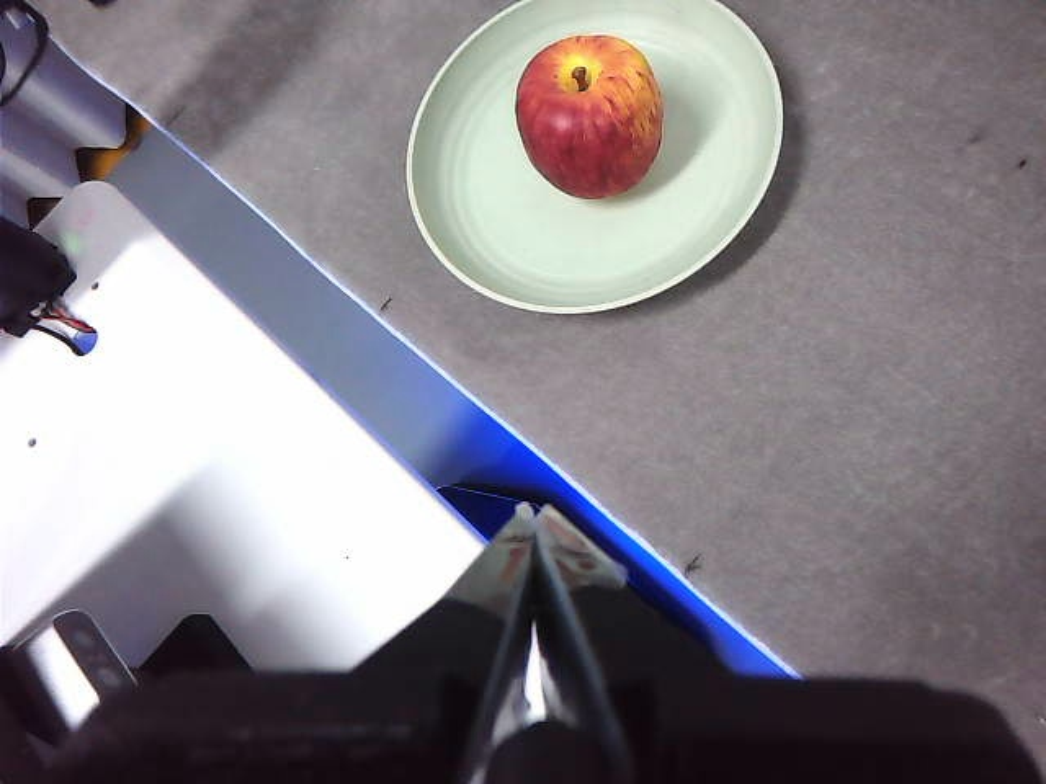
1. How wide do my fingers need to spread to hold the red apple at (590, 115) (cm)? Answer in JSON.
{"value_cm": 7}
